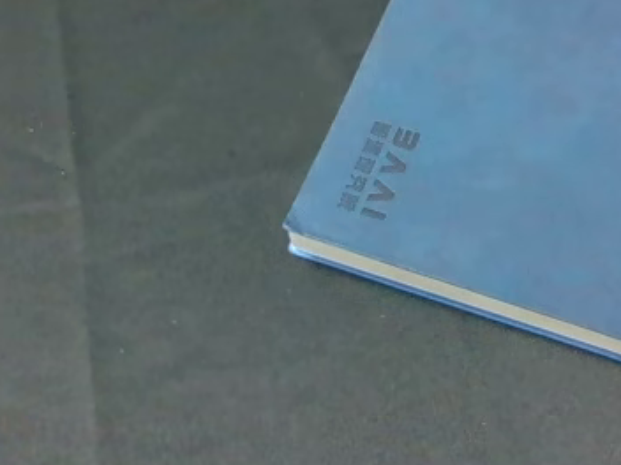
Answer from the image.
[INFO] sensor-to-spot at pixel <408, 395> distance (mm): 363
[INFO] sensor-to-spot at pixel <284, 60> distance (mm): 432
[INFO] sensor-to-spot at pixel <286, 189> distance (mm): 404
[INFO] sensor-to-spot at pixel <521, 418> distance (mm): 356
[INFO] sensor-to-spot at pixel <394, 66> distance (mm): 405
